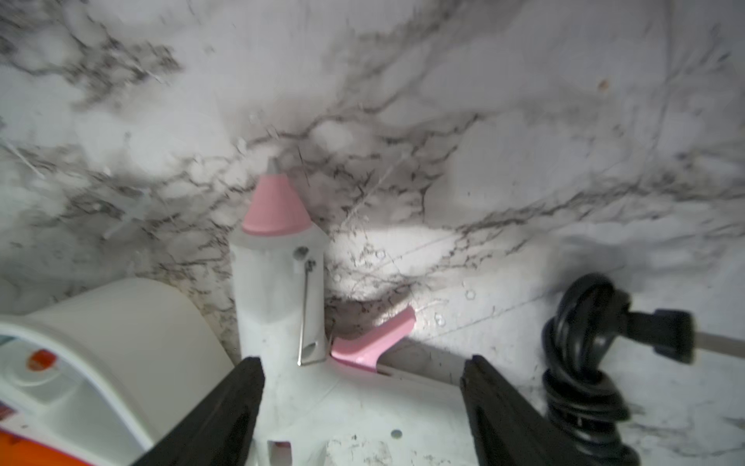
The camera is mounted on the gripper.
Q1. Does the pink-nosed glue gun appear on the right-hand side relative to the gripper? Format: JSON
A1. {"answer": false}

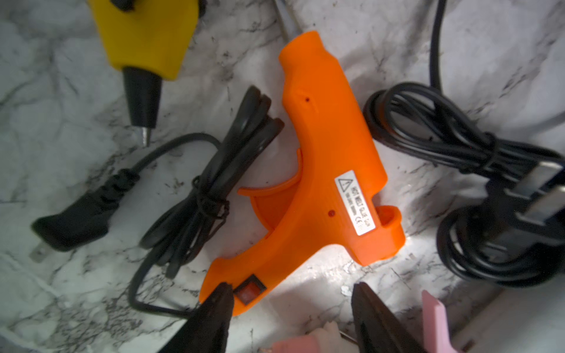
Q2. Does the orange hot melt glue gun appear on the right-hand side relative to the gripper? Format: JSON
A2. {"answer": true}

